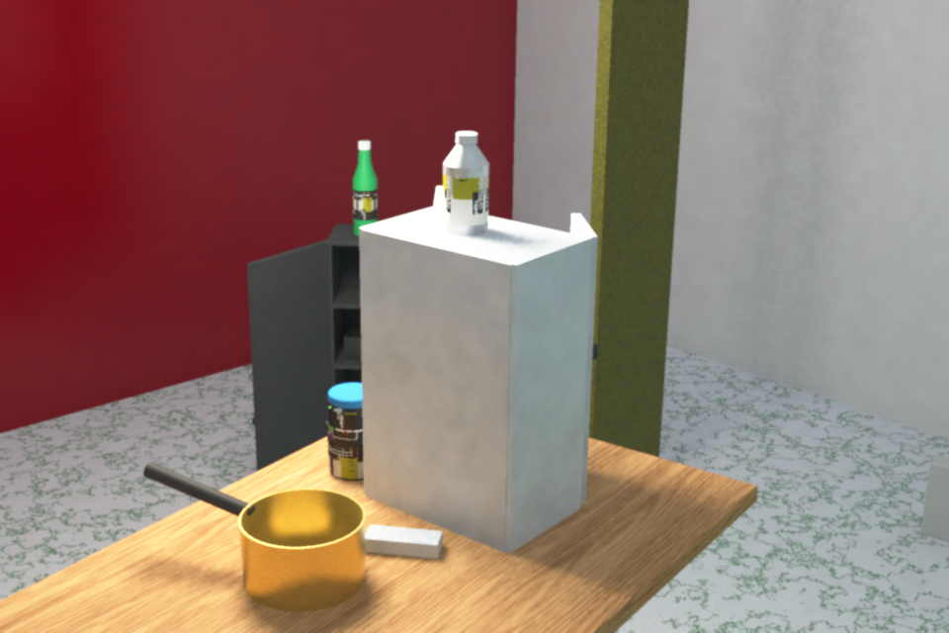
How wide do my fingers need to spread to hold the bottle?
6 centimeters
What's the biggest dimension of the bottle?
15 centimeters
